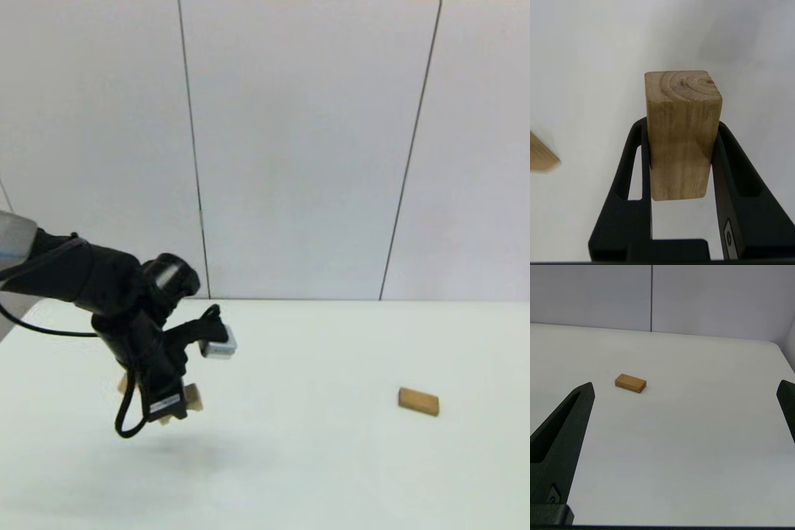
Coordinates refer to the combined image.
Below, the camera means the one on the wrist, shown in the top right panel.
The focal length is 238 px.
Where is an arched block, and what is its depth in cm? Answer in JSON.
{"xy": [681, 136], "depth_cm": 9.8}
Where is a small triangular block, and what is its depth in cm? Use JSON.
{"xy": [533, 155], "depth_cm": 22.9}
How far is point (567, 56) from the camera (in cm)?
19.3
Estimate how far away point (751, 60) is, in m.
0.184
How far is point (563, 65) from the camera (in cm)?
19.7
